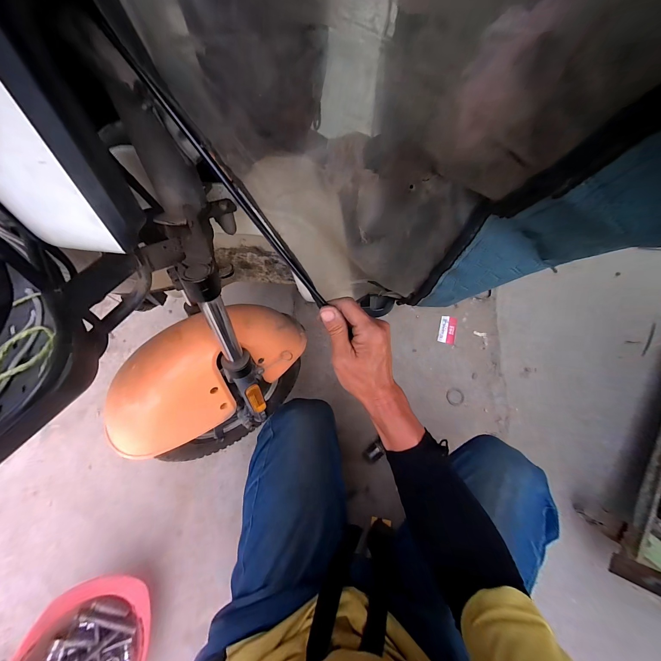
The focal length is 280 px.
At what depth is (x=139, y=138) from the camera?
0.815 ft

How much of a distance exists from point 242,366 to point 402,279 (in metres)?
0.268

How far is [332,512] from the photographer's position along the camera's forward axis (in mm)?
487

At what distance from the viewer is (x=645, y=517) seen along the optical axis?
0.613m

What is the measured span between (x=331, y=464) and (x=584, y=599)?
2.491 feet

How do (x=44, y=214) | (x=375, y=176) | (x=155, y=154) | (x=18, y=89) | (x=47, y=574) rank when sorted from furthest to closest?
(x=47, y=574) > (x=375, y=176) > (x=155, y=154) > (x=44, y=214) > (x=18, y=89)

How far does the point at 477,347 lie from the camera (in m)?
0.866

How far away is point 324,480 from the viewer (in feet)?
1.630

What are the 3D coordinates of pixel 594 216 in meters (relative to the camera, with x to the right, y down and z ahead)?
(0.136, -0.059, 0.143)

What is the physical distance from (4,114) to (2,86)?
1.3 centimetres

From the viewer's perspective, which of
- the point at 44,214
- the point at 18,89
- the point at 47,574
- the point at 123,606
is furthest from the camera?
the point at 47,574

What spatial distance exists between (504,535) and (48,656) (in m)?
0.928

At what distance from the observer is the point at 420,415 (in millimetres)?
830

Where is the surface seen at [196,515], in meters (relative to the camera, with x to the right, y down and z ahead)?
(-0.350, 0.485, 0.727)

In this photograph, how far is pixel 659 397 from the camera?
2.692 feet

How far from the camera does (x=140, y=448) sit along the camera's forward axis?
44.8 cm

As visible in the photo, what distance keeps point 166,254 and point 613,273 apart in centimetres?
126.0

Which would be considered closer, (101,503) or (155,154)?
(155,154)

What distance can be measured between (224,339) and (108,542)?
29.85 inches

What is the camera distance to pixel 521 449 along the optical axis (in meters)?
0.790

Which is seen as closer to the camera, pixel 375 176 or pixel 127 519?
pixel 375 176

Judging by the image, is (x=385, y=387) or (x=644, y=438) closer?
(x=385, y=387)

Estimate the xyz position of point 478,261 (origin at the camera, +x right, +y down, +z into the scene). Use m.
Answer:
(0.161, -0.076, 0.302)
